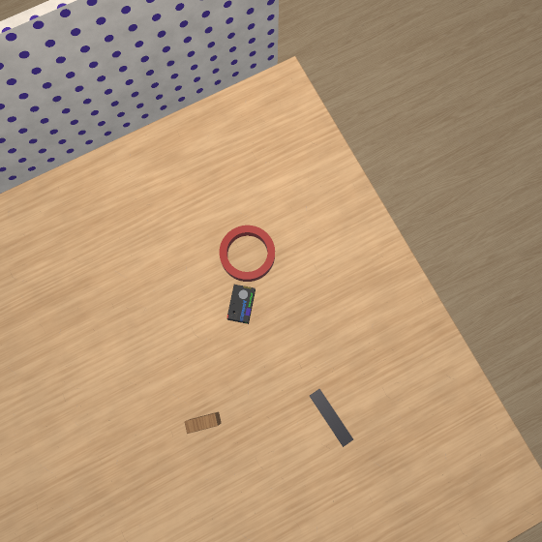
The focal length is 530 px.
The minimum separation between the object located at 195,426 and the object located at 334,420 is 16.4 centimetres.
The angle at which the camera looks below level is 78°.
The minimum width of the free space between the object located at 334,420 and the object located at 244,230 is 22.9 centimetres.
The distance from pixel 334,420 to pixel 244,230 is 38.1 centimetres.
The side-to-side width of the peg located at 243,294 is 1.7 centimetres.
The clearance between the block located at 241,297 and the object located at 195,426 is 16.4 centimetres.
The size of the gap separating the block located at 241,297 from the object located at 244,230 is 1.3 centimetres.
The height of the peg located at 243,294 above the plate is 0.8 centimetres.
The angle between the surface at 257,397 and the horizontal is 0°.
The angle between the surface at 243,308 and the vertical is 90°.
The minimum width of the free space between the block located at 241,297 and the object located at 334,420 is 16.9 centimetres.
